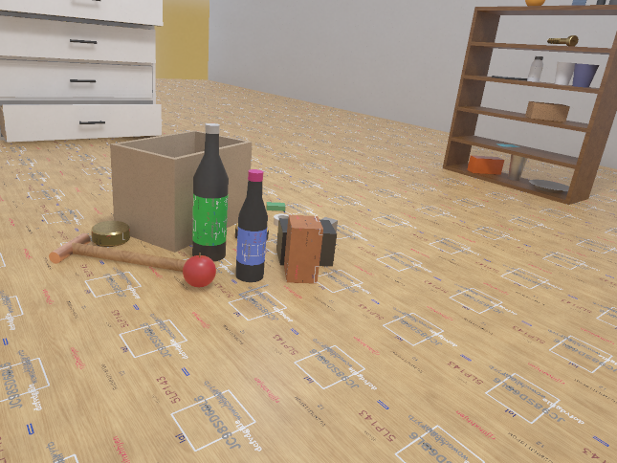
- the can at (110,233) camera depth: 1.035 meters.
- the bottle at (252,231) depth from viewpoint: 0.919 meters.
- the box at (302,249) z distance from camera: 0.951 meters.
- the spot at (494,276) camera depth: 1.110 meters.
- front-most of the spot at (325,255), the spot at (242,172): The spot at (325,255).
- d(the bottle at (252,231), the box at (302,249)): 0.112 meters.
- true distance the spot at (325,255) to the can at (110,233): 0.495 meters.
